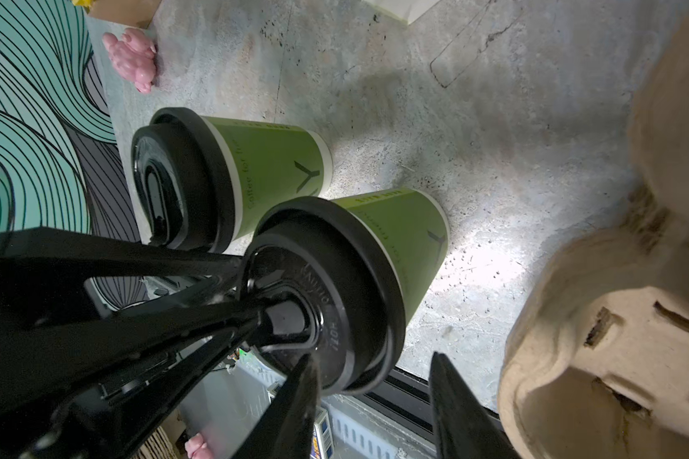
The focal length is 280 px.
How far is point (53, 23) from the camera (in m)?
0.48
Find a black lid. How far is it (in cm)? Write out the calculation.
Position in the image: (315, 250)
Edges: (287, 201), (355, 393)
Span in pixels = √((355 - 287)² + (393 - 201)²) = 204 px
Actual span ≈ 8.2 cm
Distance = focal length × actual span / span in pixels = 280 × 8.2 / 204 = 11.3 cm
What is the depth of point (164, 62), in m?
0.37
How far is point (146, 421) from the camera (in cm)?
10.8
